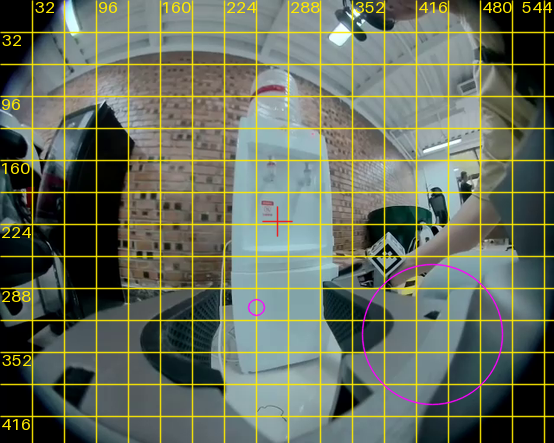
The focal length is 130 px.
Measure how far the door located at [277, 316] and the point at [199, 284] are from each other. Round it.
61 cm
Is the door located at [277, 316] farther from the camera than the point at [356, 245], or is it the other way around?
the point at [356, 245]
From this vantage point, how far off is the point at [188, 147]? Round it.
70 cm
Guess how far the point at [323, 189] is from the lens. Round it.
39 cm
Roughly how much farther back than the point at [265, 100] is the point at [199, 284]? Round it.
26 cm
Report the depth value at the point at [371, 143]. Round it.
164 cm
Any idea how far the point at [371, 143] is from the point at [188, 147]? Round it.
245 cm
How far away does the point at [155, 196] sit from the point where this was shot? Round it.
62 cm
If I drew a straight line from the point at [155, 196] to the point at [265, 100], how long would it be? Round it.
79 cm
